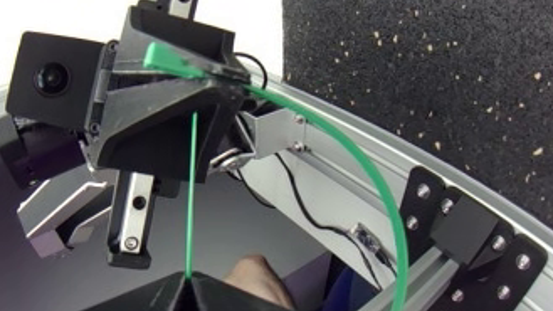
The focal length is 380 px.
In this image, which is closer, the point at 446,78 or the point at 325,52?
the point at 446,78

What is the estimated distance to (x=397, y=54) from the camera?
1.157ft

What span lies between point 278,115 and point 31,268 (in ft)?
4.966

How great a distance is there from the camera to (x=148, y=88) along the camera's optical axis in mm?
114

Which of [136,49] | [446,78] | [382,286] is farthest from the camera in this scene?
[382,286]

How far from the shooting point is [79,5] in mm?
626

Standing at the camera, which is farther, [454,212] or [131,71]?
[454,212]

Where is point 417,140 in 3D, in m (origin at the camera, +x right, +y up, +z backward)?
(0.144, 0.016, -0.370)

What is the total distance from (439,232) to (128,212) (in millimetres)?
240

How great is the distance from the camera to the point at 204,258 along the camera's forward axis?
1578 mm

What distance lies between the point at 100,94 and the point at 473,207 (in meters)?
0.294

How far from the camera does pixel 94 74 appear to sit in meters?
0.169

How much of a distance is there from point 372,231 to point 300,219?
0.158 m

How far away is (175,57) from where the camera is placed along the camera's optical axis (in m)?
0.088

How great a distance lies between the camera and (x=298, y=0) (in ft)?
1.405

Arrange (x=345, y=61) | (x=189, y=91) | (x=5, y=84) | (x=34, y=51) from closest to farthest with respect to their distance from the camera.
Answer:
1. (x=189, y=91)
2. (x=34, y=51)
3. (x=345, y=61)
4. (x=5, y=84)

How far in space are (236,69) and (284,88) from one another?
16.09 inches

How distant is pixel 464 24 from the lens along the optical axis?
0.285 metres

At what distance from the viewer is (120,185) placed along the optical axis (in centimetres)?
17.2

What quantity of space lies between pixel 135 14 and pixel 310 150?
1.168 feet

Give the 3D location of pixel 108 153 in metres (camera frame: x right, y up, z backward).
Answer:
(-0.066, 0.001, -0.141)

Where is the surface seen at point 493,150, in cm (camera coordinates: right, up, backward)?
(19.5, 0.7, -30.1)

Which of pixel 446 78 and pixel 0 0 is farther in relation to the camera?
pixel 0 0
